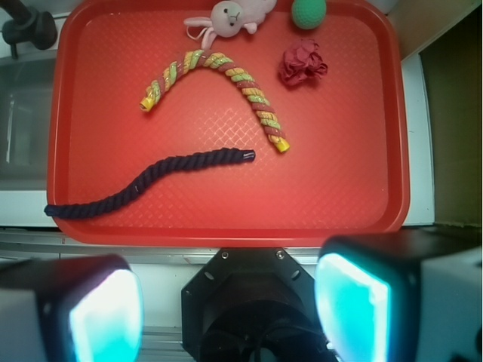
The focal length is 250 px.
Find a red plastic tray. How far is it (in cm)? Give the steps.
Location: (339, 182)
Edges: (51, 123), (405, 123)
Apparent span = 405 - 51 = 354 px
True span ~ 41.0 cm
Depth = focal length * true span / apparent span = 250 * 41.0 / 354 = 29.0 cm
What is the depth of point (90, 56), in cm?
29.1
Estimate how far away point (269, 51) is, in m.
0.29
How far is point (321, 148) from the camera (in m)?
0.29
